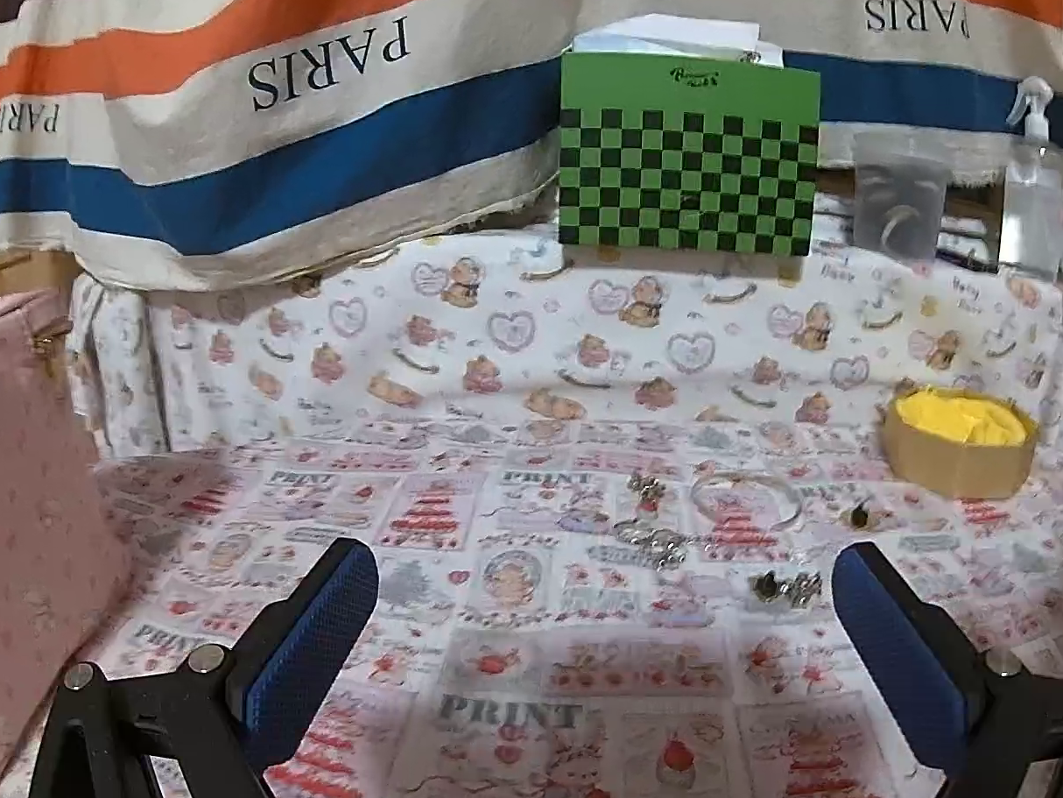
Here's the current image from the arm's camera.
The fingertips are 96mm off the work surface.
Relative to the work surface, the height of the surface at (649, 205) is 165mm.
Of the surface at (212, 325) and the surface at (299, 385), the surface at (299, 385) is lower.
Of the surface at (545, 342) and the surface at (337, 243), the surface at (337, 243) is higher.
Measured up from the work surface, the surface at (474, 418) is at 0mm.
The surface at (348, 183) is 187mm above the work surface.
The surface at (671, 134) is 214mm above the work surface.
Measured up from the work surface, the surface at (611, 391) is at 24mm.
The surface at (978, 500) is 0mm above the work surface.
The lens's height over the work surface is 176mm.
